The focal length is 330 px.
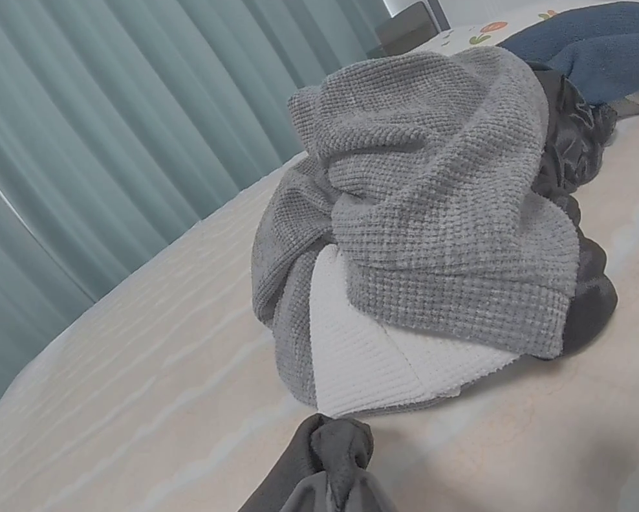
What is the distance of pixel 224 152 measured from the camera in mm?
1300

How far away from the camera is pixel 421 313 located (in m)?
0.111

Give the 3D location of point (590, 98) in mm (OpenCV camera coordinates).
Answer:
(232, -144, 230)

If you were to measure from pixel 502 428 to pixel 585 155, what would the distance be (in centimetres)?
21.8

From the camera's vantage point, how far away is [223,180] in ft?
4.372

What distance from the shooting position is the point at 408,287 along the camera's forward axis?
0.362 ft

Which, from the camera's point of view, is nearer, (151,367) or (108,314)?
(151,367)

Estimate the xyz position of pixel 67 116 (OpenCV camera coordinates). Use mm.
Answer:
(-958, -559, 1074)

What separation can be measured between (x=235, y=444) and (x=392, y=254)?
0.149 metres

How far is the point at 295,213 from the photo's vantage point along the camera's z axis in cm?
22.5

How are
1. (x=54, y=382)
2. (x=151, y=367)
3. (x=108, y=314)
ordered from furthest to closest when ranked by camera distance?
1. (x=108, y=314)
2. (x=54, y=382)
3. (x=151, y=367)

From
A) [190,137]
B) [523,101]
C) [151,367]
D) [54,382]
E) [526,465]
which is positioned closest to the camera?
[526,465]

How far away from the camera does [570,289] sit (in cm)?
9.9

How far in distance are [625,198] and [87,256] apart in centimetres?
160.5

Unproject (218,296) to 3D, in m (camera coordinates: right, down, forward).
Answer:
(-0.119, 0.047, 0.385)

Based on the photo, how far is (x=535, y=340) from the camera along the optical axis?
0.096 m

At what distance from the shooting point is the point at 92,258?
49.87 inches

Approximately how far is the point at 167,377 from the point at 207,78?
123.3 cm

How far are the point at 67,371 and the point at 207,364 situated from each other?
18.90 inches

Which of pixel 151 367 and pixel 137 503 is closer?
pixel 137 503

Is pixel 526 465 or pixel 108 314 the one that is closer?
pixel 526 465

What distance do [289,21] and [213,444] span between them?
4.842 feet

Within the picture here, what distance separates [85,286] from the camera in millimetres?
1291
